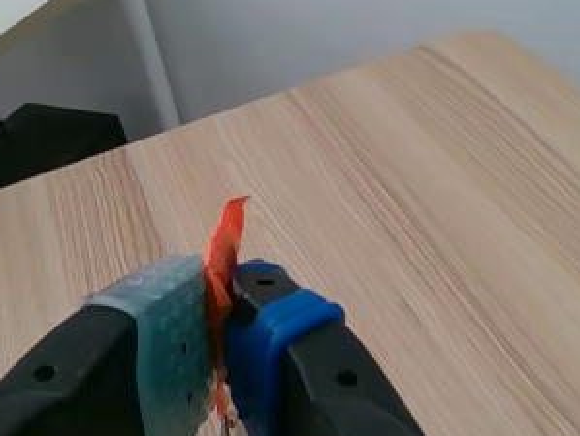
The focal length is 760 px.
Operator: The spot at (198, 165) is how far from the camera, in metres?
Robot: It's about 0.689 m away.
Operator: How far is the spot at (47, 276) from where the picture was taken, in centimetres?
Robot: I'd say 60.5 cm.
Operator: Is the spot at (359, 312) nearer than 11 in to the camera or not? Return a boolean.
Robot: False
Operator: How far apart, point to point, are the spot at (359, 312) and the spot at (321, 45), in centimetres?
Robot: I'd say 69.5 cm.
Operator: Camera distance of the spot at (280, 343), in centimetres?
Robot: Looks like 10.1 cm.
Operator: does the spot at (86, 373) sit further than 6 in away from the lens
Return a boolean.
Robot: False
